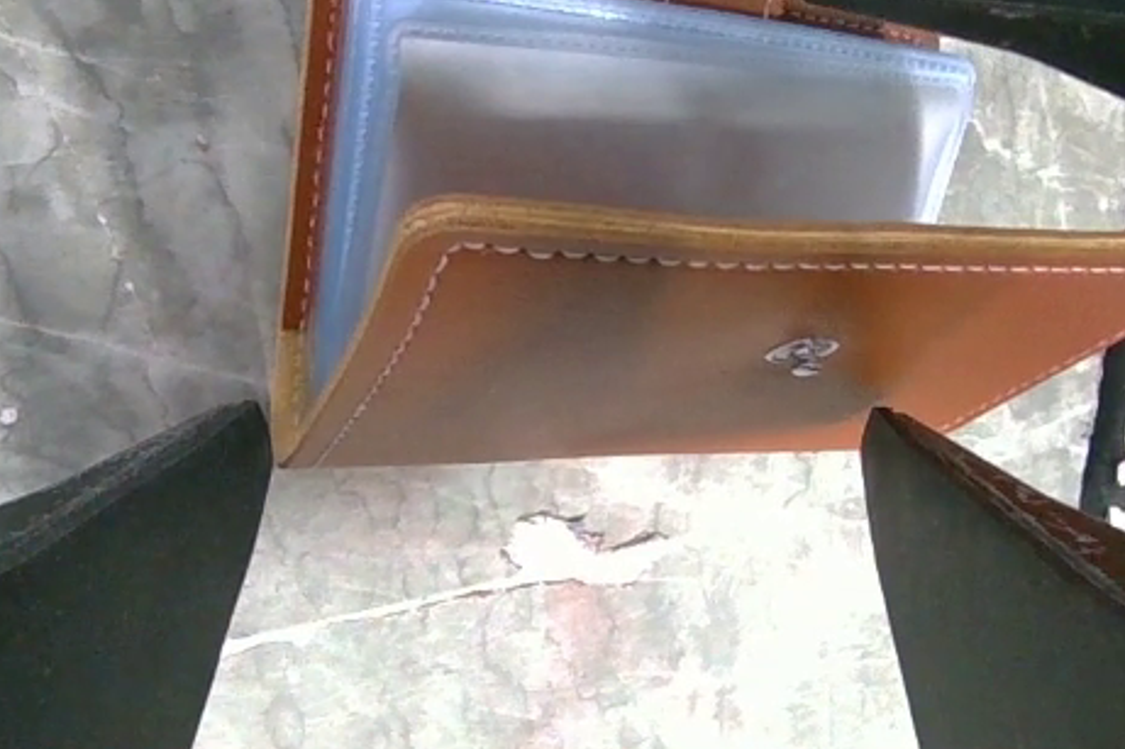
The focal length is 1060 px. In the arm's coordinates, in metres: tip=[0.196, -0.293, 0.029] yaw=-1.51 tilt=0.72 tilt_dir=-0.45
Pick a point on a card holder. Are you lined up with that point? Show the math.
Card holder: pixel (569, 328)
Where the gripper would land, going straight down: (556, 427)
Offset right in the image ~ -0.011 m
Offset up in the image ~ 0.027 m
Image right, in the arm's axes = (cos(yaw), sin(yaw)) = (cos(-1.51), sin(-1.51)) = (0.061, -0.998)
Image up, in the arm's axes = (-sin(yaw), cos(yaw)) = (0.998, 0.061)
Move = offset right * image right + offset up * image up = -0.011 * (0.061, -0.998) + 0.027 * (0.998, 0.061) = (0.026, 0.013) m
Target = tip + move = (0.196, -0.293) + (0.026, 0.013) = (0.222, -0.280) m
Distance to move = sqrt(0.026**2 + 0.013**2) = 0.029 m
Lined up (within 0.02 m)? 0.029 >= 0.02, so no
